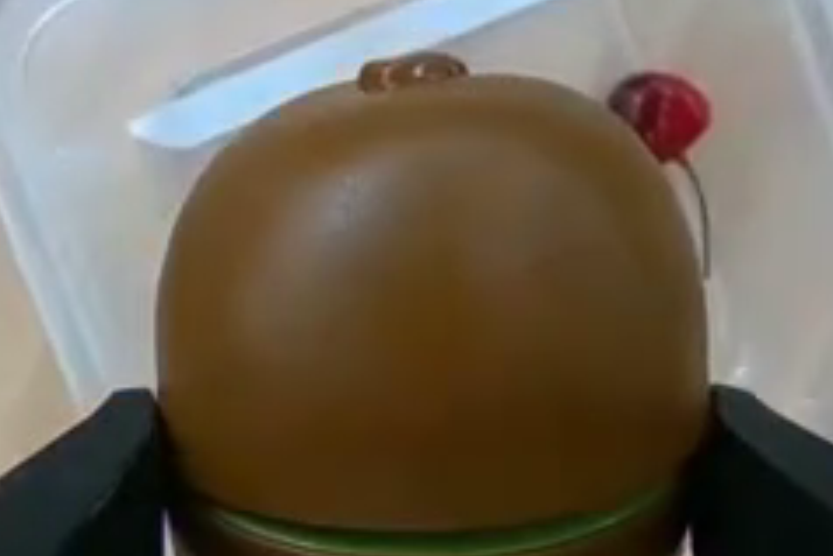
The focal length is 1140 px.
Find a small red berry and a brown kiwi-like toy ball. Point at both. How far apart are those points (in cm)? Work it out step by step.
Small red berry: at (659, 103), depth ≈ 26.9 cm
Brown kiwi-like toy ball: at (432, 326), depth ≈ 8.7 cm
Offset in the image plane ≈ 8.0 cm
Depth offset = 26.9 − 8.7 = 18.2 cm
Straight-line distance = √(offset in the image plane² + depth offset²) = √(8.0² + 18.2²) = 19.9 cm
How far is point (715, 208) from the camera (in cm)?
29.1
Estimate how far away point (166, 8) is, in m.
0.284
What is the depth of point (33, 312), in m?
0.287
